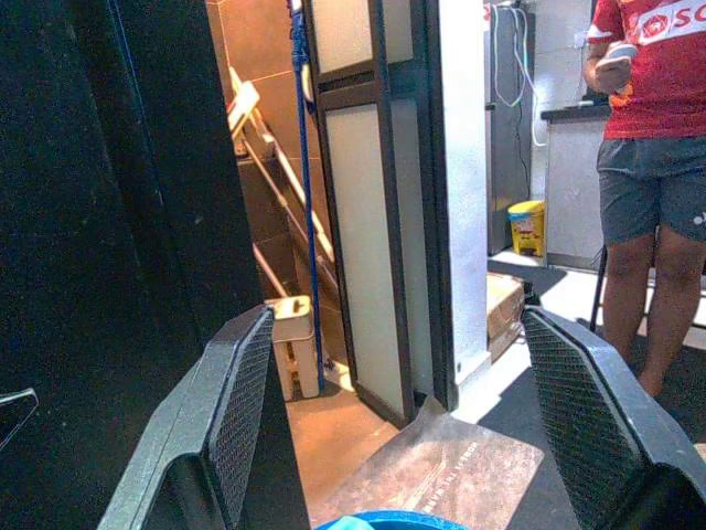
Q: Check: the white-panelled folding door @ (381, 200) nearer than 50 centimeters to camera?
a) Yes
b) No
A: b) No
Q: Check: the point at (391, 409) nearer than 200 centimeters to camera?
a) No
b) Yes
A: b) Yes
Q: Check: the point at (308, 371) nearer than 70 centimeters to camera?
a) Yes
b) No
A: b) No
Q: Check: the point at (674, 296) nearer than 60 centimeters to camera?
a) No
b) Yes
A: a) No
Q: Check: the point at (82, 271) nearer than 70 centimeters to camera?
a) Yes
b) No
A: a) Yes
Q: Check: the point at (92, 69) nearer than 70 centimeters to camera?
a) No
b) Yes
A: b) Yes
